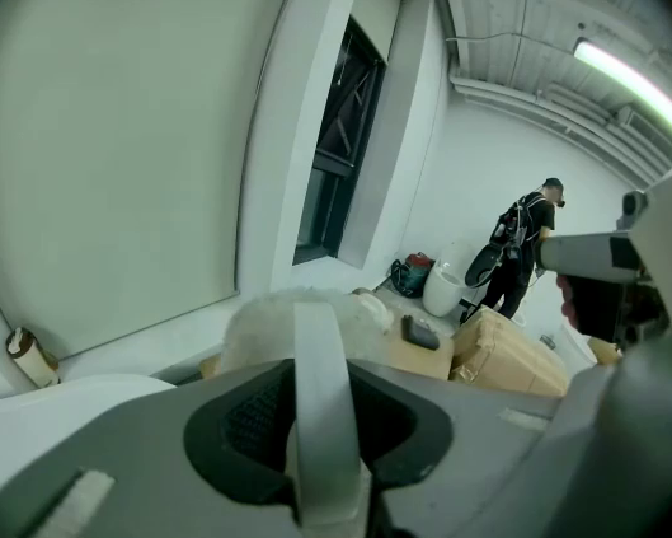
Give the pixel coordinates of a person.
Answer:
[524, 246]

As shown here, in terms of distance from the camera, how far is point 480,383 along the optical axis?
0.50 metres

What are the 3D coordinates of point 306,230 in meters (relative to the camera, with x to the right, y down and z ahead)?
(-0.239, -0.317, 1.552)

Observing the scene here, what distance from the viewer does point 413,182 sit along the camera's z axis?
5.298 ft

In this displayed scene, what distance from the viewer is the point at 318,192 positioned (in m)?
1.42

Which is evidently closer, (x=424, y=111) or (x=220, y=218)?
(x=220, y=218)

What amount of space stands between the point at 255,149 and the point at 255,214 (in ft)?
0.69

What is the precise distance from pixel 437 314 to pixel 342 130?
202.1 cm

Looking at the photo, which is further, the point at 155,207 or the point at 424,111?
the point at 424,111

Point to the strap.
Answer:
(320, 379)

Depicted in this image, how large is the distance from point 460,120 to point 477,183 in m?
0.82

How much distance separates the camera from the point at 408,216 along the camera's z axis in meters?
1.99

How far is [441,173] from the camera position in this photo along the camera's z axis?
2099mm

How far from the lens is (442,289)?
1900 mm

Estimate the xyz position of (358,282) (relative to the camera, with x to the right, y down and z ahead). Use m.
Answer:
(0.178, 0.108, 1.484)

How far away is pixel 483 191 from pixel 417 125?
4.640 feet

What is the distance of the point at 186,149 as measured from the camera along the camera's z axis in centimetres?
37.2

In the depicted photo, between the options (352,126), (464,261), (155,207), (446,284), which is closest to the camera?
(155,207)

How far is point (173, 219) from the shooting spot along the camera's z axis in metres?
0.43
